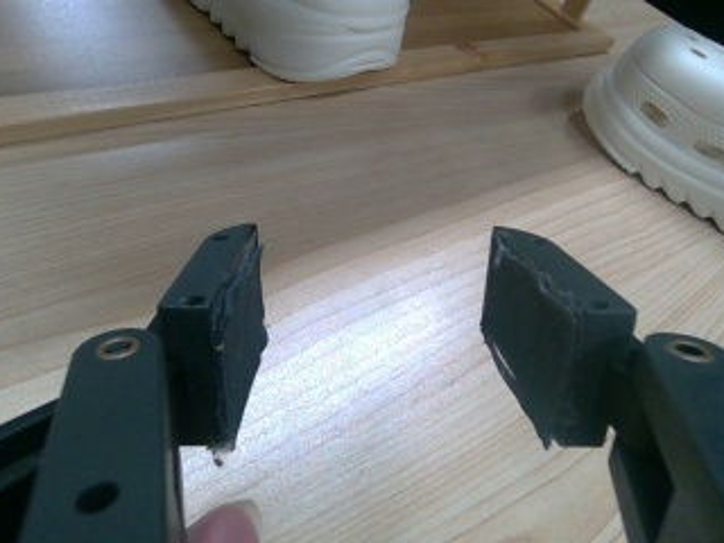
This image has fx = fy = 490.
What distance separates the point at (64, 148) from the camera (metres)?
0.209 metres
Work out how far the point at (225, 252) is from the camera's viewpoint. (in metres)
0.095 metres
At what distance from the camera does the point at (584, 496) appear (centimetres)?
17.2 centimetres
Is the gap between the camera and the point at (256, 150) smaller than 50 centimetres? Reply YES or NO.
YES
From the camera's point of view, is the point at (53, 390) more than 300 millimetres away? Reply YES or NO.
NO
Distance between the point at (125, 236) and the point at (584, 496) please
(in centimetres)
19.4 centimetres
